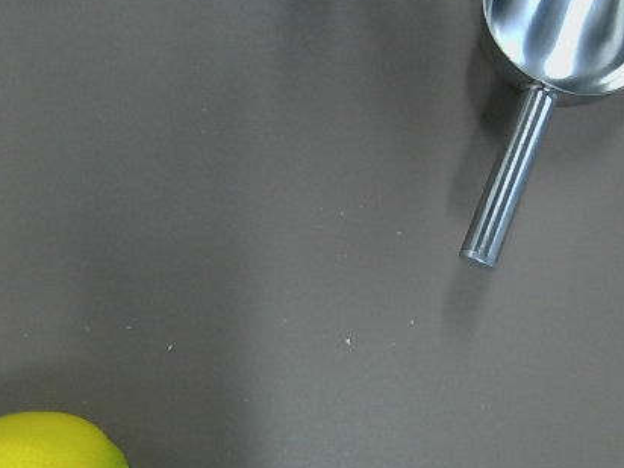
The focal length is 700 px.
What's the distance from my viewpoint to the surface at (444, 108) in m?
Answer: approximately 0.388 m
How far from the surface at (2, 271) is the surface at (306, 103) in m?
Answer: approximately 0.189 m
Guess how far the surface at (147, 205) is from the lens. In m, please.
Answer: approximately 0.391 m
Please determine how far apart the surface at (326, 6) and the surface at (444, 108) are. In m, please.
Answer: approximately 0.087 m
